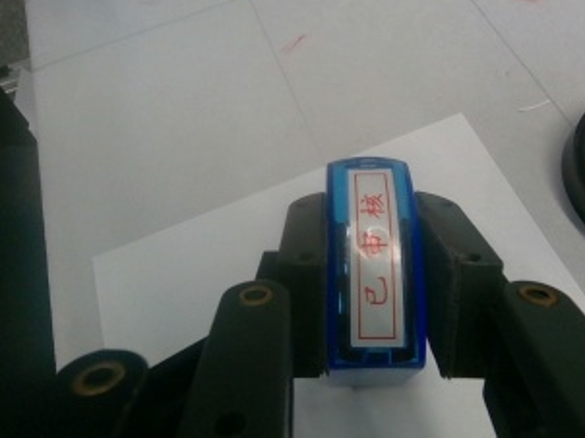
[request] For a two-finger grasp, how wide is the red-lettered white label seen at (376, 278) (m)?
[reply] Roughly 0.010 m.
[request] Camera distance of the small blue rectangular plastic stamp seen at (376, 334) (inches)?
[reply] Roughly 3.3 in.
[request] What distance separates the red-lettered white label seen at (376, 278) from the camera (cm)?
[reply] Roughly 8.7 cm.
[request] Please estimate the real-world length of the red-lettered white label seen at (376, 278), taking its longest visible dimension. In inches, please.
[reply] Roughly 1.5 in.
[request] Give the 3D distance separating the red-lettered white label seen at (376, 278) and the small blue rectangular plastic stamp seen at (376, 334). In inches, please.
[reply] Roughly 0.4 in.
